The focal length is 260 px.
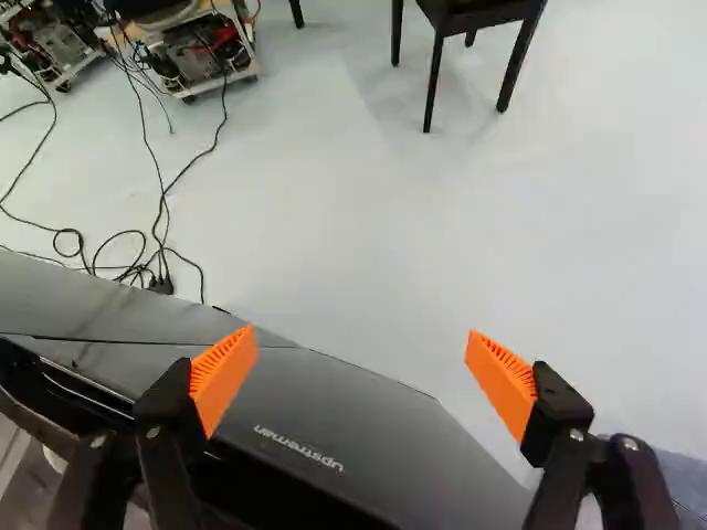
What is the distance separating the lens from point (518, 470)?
0.767m

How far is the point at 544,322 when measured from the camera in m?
0.878

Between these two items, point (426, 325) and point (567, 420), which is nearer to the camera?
point (567, 420)

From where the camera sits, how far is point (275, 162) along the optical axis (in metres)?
1.179

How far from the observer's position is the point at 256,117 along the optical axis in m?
1.262

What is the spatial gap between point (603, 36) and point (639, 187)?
86.7 cm

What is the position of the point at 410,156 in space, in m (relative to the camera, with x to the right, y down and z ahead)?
(0.204, -0.513, 1.126)

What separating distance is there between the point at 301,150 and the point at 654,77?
163.5 cm

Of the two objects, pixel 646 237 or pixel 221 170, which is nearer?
pixel 646 237

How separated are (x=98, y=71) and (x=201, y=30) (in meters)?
0.986

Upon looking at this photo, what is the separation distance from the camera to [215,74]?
1235 mm

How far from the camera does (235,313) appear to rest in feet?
3.291

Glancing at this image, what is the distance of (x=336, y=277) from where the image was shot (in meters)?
1.002

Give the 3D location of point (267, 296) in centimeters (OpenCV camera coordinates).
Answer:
(-36.0, 7.7, 100.6)

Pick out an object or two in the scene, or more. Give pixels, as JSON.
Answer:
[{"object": "fridge door", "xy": [376, 447]}]

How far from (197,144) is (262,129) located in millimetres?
322

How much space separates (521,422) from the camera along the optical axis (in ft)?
0.390

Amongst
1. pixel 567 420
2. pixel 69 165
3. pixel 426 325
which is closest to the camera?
pixel 567 420
